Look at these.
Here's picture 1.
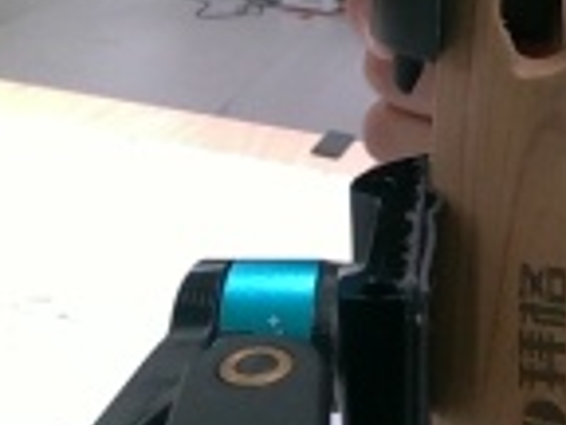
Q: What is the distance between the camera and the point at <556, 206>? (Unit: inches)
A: about 3.0 inches
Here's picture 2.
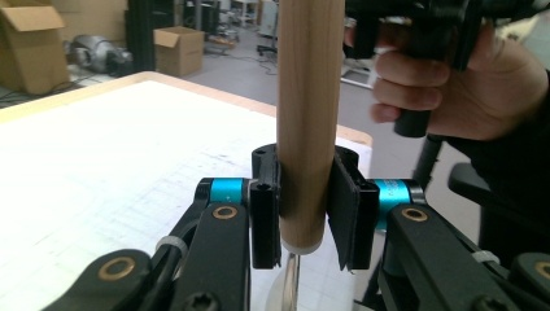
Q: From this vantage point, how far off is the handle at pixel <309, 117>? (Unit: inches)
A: about 3.2 inches
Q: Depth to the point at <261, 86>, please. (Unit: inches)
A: about 108.7 inches
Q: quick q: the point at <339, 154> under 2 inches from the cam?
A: nope
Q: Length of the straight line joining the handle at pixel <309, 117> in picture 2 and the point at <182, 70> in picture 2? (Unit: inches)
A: about 109.4 inches
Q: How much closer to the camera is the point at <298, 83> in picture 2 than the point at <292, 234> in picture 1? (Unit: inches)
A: 15.7 inches
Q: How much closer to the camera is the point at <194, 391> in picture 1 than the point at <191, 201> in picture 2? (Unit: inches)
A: 10.0 inches
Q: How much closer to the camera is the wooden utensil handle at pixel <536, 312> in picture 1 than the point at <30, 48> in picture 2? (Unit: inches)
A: 65.5 inches
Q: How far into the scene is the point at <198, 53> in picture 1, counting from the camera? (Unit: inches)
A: about 110.6 inches
